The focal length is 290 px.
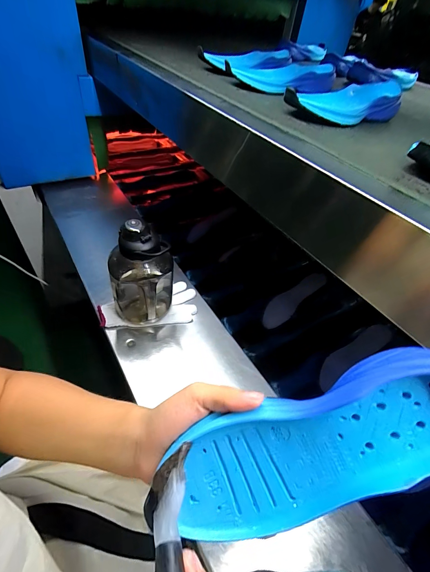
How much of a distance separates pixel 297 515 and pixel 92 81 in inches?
40.41

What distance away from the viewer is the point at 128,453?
0.224m

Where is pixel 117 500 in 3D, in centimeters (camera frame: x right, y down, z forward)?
(-13.8, 30.4, 40.5)

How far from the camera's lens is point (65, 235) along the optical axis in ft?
2.697

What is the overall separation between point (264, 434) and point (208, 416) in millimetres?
43

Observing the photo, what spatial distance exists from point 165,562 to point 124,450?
8.3cm

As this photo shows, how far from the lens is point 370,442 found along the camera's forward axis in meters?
0.202

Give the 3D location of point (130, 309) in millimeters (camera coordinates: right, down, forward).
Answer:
(-192, 53, 642)

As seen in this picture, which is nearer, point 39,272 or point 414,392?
point 414,392

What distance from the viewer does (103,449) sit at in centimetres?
23.0

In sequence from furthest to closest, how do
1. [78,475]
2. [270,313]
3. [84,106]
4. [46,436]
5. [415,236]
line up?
[84,106] → [270,313] → [415,236] → [78,475] → [46,436]

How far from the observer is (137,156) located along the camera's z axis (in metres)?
1.351

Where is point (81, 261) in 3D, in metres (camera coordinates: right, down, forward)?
(-0.363, -0.066, 0.767)

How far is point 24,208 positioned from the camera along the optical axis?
99.6 centimetres

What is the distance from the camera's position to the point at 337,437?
20.5 centimetres

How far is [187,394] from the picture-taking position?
21.8cm

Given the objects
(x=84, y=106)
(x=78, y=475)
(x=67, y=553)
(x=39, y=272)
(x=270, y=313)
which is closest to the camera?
(x=67, y=553)

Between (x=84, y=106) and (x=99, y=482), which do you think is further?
(x=84, y=106)

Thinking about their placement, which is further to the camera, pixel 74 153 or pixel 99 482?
pixel 74 153

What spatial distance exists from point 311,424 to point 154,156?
4.629ft

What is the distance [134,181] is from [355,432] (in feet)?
4.155

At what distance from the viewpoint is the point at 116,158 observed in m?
1.335

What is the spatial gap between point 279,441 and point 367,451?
60 millimetres
